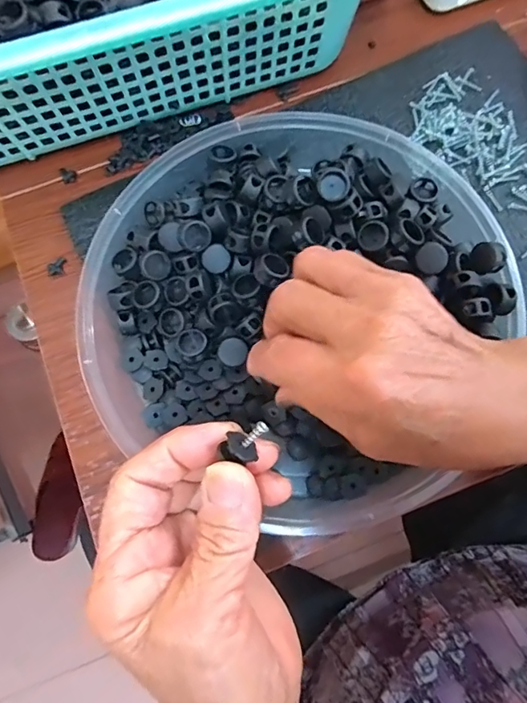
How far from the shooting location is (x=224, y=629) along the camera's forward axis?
15.4 centimetres

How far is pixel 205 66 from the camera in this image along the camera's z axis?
0.965ft

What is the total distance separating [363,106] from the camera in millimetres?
327

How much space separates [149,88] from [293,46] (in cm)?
9.5

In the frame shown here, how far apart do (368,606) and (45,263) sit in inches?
13.56

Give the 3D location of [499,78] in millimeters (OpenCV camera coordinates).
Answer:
(164, -190, 330)

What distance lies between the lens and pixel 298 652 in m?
0.194

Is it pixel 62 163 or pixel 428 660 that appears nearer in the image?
pixel 428 660

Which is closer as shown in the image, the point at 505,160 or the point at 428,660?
the point at 428,660

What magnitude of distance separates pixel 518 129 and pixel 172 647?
0.354 m

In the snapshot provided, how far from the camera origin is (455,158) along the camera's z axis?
0.313m

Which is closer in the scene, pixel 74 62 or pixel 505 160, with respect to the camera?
pixel 74 62

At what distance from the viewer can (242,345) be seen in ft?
0.867

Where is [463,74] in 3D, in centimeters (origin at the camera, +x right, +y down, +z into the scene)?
(13.9, -19.2, 33.0)

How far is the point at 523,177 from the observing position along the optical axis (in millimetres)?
310

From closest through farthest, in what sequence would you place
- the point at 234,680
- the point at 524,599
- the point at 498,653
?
the point at 234,680, the point at 498,653, the point at 524,599

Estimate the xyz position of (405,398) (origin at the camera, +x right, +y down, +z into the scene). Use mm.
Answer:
(52, 17, 175)

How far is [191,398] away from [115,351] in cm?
5.2

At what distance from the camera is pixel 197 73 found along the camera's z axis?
0.297m

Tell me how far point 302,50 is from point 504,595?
0.375m

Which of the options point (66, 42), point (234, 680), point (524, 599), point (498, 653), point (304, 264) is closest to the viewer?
point (234, 680)

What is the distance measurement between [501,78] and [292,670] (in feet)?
1.237

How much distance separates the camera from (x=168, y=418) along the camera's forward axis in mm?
263
